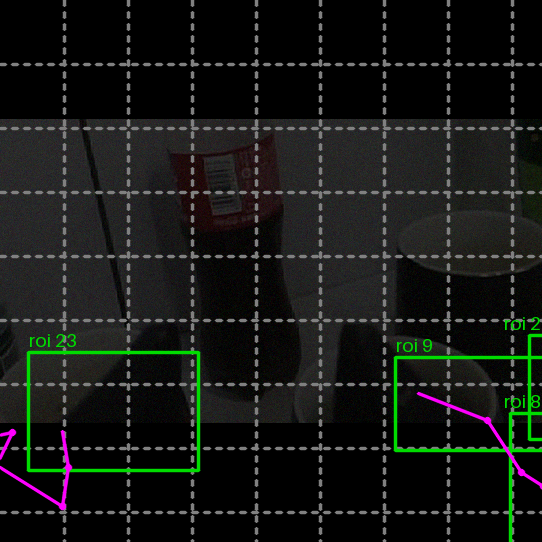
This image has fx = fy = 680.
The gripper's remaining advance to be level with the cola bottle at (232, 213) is 9.6 inches.
